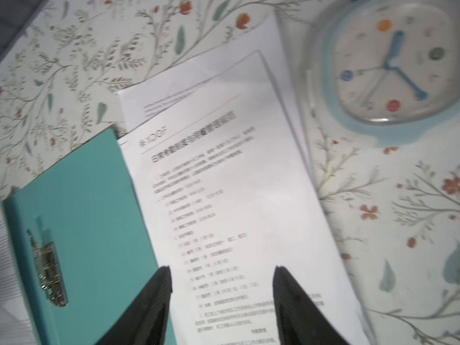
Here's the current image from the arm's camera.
- up or down in the picture so the gripper points at the clock at (398, 64)
- Up, as the camera sees it.
- does the tool need to go right to center on the clock at (398, 64)
True or false?
- true
- find the forward offset of the clock at (398, 64) from the fingertips along the tool axis
In centimetres, please.
- Looks like 8.5 cm.
